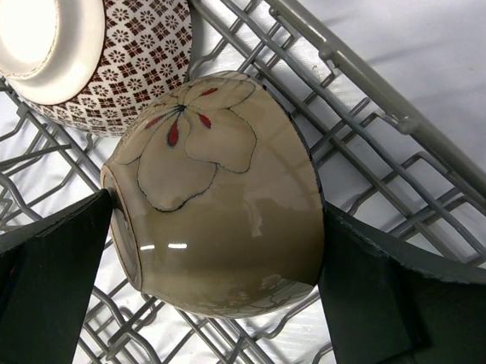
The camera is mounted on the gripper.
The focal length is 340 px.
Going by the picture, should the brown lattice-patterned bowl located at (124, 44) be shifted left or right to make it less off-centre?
right

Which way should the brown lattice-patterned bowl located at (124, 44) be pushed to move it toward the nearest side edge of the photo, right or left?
left

